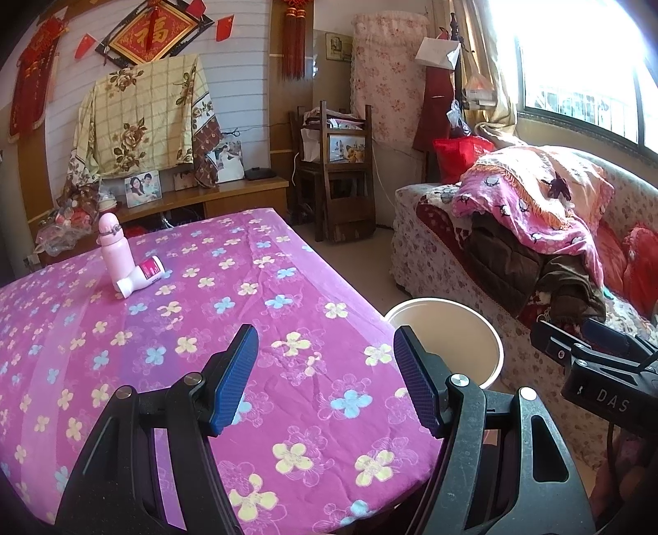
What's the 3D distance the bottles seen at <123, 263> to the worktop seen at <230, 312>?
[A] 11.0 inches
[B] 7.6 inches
[A]

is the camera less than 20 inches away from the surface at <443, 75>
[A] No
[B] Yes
[A]

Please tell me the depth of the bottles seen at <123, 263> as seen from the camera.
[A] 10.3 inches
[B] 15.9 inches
[B]

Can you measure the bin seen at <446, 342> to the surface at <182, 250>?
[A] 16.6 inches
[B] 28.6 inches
[B]

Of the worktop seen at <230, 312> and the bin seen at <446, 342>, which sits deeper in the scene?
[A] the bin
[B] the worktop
[A]

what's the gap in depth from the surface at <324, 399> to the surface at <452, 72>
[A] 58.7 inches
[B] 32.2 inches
[B]

